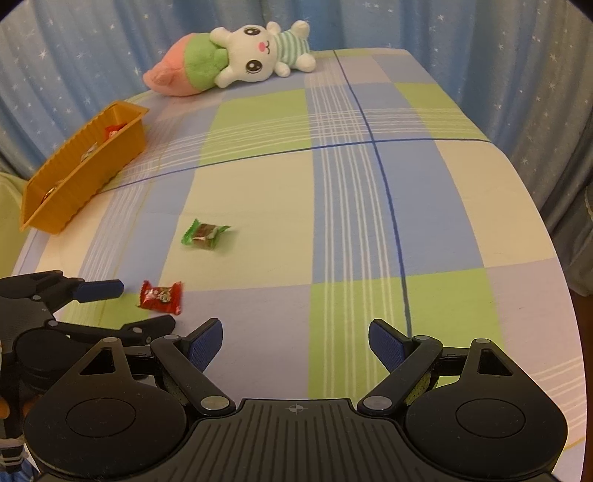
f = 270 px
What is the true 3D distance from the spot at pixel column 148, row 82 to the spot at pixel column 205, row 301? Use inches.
22.3 inches

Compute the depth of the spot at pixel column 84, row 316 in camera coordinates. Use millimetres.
236 millimetres

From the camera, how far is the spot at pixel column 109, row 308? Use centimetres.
23.7 centimetres

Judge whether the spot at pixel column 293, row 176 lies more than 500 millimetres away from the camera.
nope

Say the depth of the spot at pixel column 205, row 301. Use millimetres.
224 millimetres

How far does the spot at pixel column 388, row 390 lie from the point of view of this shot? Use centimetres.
6.1 centimetres

